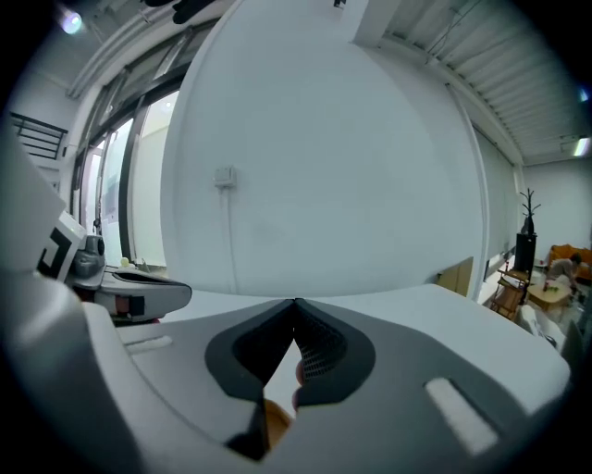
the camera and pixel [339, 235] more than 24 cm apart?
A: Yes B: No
A
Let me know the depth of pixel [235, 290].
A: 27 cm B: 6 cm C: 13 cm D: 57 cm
D
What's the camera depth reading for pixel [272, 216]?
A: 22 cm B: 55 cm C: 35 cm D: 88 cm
B
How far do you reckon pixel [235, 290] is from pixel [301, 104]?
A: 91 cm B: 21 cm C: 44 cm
A
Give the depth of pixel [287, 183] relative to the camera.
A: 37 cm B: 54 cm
B
